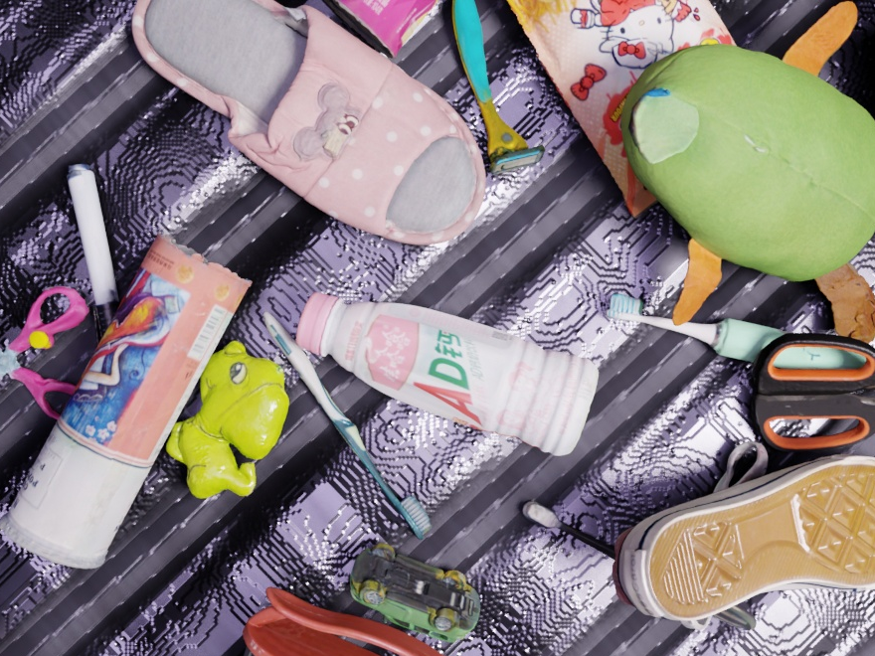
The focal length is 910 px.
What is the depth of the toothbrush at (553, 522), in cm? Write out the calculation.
Edges: (521, 505), (754, 626)
Actual size parallel to the image plane: about 18.1 cm
Size in the image = sqrt((754 - 521)^2 + (626 - 505)^2) = 263 px
Distance = focal length * actual size / size in the image = 910 * 18.1 / 263 = 62.6 cm
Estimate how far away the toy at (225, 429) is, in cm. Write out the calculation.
Edges: (268, 359), (195, 497)
Actual size parallel to the image plane: about 10.6 cm
Size in the image = sqrt((268 - 195)^2 + (497 - 359)^2) = 156 px
Distance = focal length * actual size / size in the image = 910 * 10.6 / 156 = 61.8 cm
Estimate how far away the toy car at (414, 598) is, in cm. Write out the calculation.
Edges: (351, 571), (479, 619)
Actual size parallel to the image plane: about 9.2 cm
Size in the image = sqrt((479 - 351)^2 + (619 - 571)^2) = 137 px
Distance = focal length * actual size / size in the image = 910 * 9.2 / 137 = 61.1 cm
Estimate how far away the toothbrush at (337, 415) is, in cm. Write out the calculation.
Edges: (262, 316), (426, 532)
Actual size parallel to the image plane: about 18.7 cm
Size in the image = sqrt((426 - 262)^2 + (532 - 316)^2) = 271 px
Distance = focal length * actual size / size in the image = 910 * 18.7 / 271 = 62.8 cm
